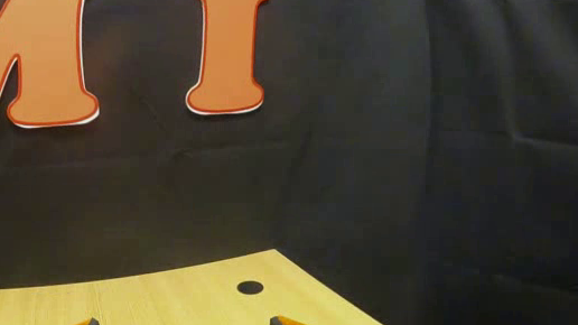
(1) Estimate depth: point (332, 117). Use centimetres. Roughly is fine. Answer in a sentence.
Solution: Point (332, 117) lies at roughly 81cm from the camera.
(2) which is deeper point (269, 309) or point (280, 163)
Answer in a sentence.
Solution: Depth comparison of point (269, 309) and point (280, 163): the farther is point (280, 163).
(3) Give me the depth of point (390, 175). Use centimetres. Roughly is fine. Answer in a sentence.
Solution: From the lens, point (390, 175) is about 87cm away.
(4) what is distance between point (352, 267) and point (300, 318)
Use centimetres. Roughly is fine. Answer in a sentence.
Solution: The real-world distance between point (352, 267) and point (300, 318) is approximately 36cm.
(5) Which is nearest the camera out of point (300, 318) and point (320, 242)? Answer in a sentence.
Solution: Measured from the camera, the closer of point (300, 318) and point (320, 242) is point (300, 318).
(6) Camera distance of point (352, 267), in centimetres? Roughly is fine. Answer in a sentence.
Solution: Measured from the camera, point (352, 267) is 91cm away.
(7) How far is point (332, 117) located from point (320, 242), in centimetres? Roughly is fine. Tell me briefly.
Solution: Straight-line distance, point (332, 117) to point (320, 242): 34cm.
